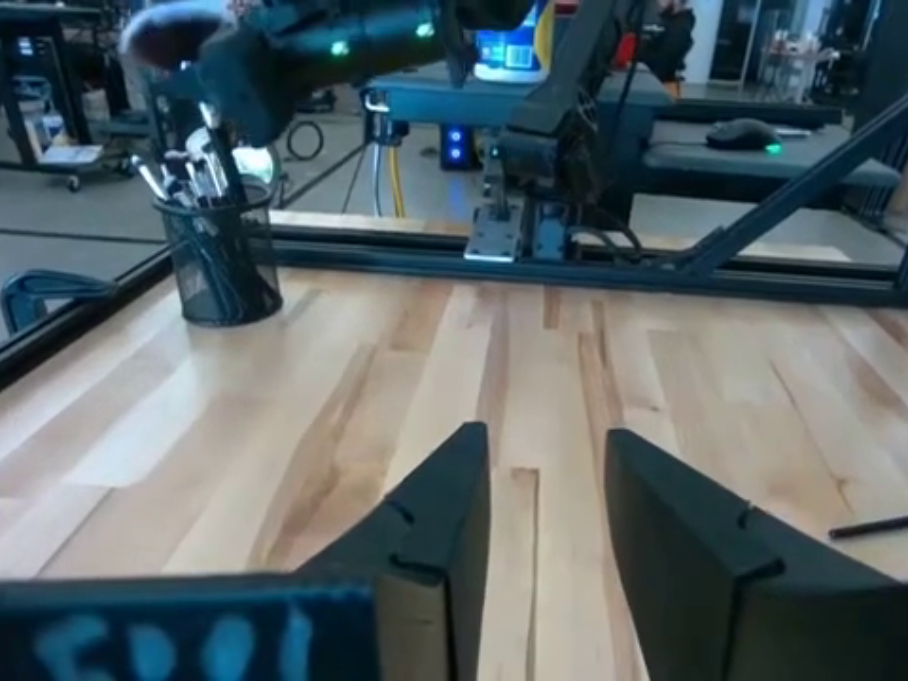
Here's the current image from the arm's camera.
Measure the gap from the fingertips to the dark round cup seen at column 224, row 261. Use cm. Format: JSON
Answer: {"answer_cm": 44.5}
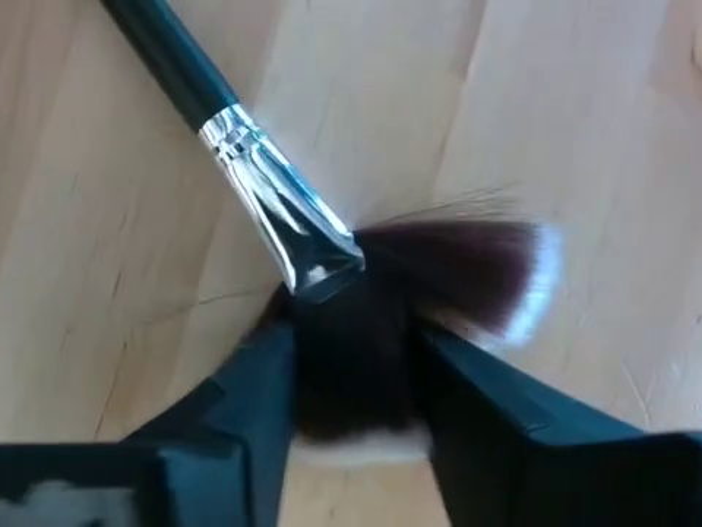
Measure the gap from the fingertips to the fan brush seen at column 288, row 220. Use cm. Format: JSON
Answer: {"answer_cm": 3.4}
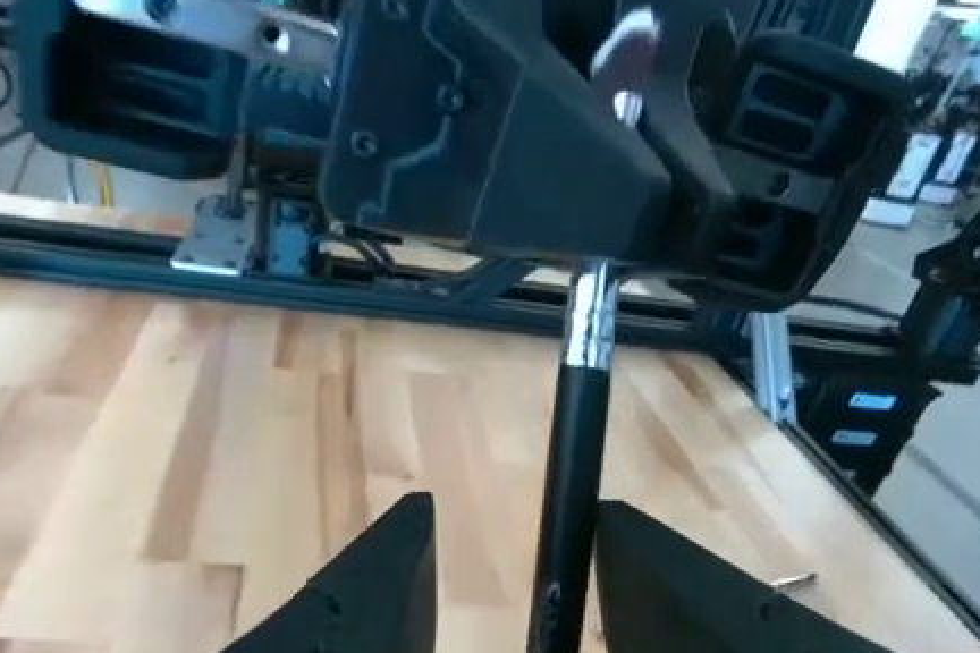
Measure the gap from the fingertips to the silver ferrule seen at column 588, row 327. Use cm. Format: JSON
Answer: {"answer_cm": 3.1}
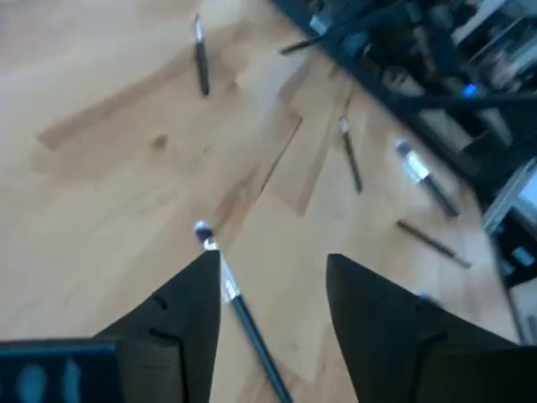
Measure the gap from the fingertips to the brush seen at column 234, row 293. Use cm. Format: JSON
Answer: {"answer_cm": 9.3}
